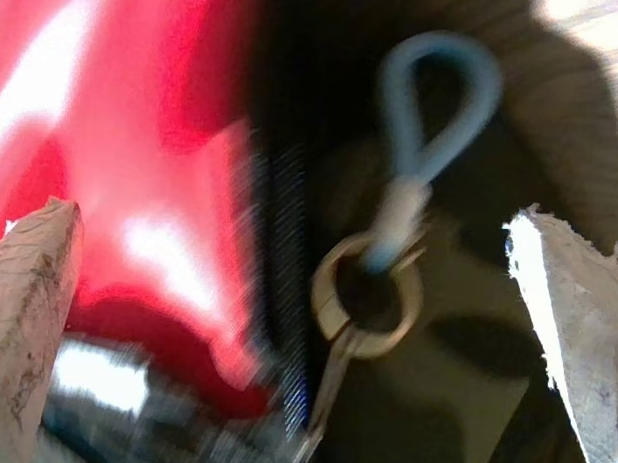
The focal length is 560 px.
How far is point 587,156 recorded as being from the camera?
226mm

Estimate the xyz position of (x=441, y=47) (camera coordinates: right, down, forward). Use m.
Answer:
(0.044, -0.062, 0.201)

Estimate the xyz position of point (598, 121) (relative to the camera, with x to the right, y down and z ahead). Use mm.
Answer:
(102, -39, 214)

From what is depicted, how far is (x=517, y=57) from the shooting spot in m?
0.206

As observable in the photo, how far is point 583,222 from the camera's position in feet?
0.816

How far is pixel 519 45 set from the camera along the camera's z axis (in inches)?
8.00

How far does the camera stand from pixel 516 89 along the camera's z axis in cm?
21.6

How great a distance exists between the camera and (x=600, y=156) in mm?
224

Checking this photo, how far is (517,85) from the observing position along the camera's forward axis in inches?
8.43

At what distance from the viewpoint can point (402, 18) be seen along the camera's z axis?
21.0cm

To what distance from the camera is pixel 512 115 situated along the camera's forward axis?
0.738ft

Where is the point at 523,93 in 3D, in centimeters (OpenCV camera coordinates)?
(7.7, -5.0, 21.6)
